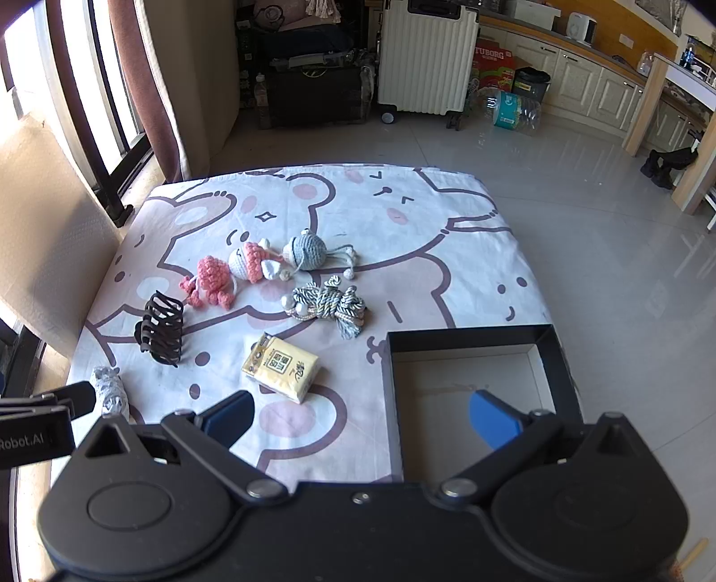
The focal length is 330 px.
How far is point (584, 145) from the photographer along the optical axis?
1279mm

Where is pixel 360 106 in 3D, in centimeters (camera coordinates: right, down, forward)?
(-1.3, -74.4, 105.4)

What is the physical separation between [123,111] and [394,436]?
941mm

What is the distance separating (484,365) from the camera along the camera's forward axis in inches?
14.73

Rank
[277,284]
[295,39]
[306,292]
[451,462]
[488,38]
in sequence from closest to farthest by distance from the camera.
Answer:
[451,462] < [306,292] < [277,284] < [295,39] < [488,38]

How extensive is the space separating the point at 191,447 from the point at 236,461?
1.2 centimetres

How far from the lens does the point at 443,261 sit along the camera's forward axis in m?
0.472

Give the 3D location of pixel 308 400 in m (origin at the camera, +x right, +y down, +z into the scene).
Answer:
(-0.060, 0.097, 0.345)

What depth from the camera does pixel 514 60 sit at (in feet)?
3.724

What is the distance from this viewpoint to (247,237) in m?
0.489

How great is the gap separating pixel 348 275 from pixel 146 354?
0.964 feet

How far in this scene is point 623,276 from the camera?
72.9cm

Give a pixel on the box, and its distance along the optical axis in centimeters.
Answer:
[470, 338], 34.2 centimeters

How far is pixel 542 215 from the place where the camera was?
2.773 feet

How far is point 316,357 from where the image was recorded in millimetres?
349

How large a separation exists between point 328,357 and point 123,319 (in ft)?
1.043

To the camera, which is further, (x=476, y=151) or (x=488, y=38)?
(x=488, y=38)

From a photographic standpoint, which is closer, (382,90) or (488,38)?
(382,90)
